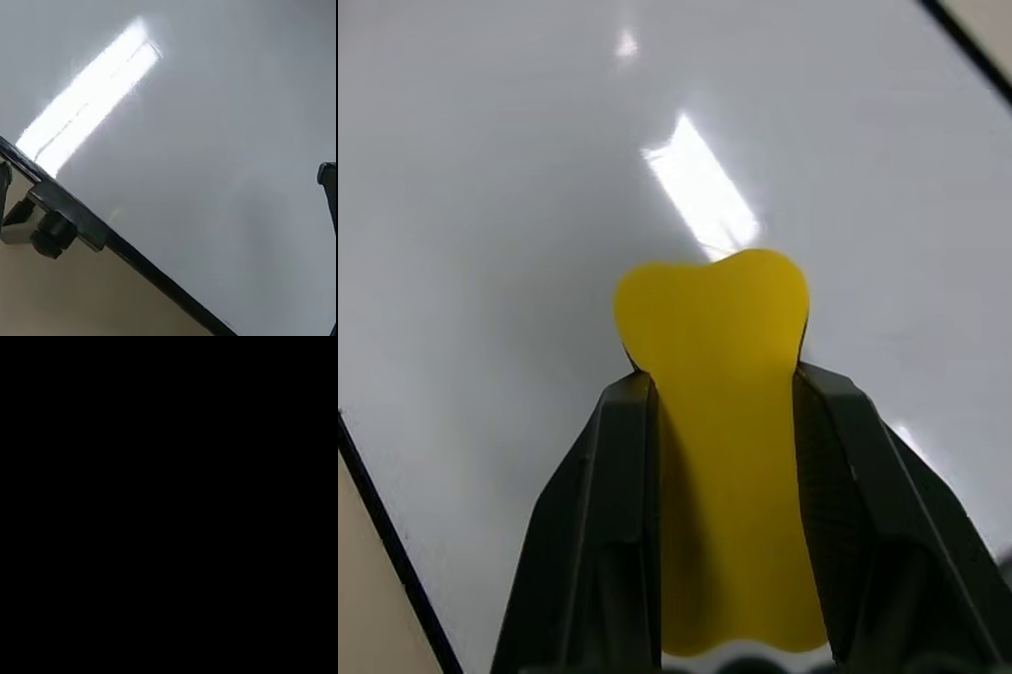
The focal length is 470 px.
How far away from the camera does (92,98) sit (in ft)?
0.571

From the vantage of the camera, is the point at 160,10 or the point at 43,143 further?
the point at 160,10

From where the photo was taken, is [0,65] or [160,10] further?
[160,10]

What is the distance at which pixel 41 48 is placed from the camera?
0.554ft

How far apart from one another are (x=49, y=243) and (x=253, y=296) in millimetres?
79

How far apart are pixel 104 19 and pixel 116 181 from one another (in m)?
0.065

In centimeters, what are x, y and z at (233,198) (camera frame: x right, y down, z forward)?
(2.5, 1.2, 18.7)

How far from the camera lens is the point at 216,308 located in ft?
0.576

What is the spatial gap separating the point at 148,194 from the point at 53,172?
36 mm

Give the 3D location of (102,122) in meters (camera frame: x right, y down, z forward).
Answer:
(-0.024, -0.017, 0.174)

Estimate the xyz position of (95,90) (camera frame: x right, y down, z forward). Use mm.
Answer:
(-27, -30, 175)

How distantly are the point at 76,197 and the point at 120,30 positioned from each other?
0.069m

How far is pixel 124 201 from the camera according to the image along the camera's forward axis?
6.74 inches

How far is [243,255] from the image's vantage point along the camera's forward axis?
0.183m

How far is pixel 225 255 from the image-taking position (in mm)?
181

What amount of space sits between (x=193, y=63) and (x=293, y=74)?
4.9cm

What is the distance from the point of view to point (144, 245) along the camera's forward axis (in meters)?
0.170

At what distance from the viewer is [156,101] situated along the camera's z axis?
184 millimetres

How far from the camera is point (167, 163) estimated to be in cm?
18.0
